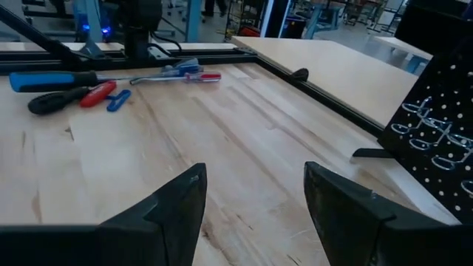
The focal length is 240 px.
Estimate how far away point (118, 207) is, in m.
0.268
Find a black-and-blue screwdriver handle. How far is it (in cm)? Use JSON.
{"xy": [52, 80], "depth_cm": 39.5}
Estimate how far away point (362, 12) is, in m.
4.715
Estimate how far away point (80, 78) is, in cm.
42.6
